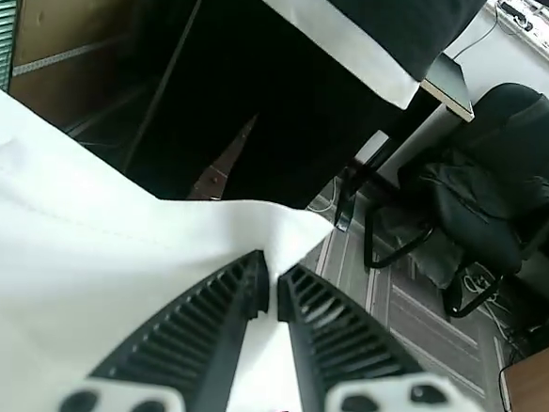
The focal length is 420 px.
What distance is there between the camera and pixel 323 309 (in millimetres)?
105

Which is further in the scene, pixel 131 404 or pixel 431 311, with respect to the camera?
pixel 431 311

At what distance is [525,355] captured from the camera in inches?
68.56

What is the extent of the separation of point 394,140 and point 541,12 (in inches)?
38.53

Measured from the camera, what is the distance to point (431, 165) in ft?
5.538

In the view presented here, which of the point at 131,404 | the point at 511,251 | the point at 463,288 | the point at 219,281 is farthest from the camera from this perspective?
the point at 463,288

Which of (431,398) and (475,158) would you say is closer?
(431,398)

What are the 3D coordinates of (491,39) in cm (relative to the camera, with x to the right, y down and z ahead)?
(97.1, -74.4, 186.5)

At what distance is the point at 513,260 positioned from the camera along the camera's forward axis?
1.480 m

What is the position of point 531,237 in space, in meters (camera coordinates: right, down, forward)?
(0.971, 0.119, 1.568)

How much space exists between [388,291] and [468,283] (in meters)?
0.505

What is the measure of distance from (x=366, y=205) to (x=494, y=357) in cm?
80.5

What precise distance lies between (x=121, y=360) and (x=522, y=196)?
191.3 centimetres

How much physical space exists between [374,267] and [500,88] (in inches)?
37.86

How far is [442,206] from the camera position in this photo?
1.492 m

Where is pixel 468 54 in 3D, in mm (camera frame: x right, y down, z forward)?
(892, -698, 1917)

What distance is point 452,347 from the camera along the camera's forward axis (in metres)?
1.574

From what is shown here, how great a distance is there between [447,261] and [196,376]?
201.8 centimetres

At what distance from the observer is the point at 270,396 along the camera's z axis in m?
0.340

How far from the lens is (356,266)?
1.609m

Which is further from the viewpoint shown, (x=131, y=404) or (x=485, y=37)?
(x=485, y=37)

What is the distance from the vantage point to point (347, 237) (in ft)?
5.592

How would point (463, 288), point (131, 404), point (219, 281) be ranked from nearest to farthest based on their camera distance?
point (131, 404)
point (219, 281)
point (463, 288)
